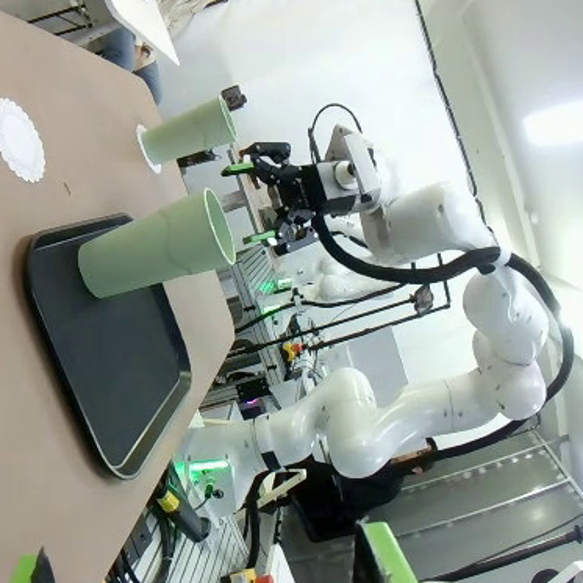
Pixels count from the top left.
### From end to end, how long is the mint cup located at column 185, row 238?
1. 0.28m
2. 0.17m
2

### Jaw opening for the mint cup located at column 185, row 238?
1. 0.05m
2. 0.07m
2

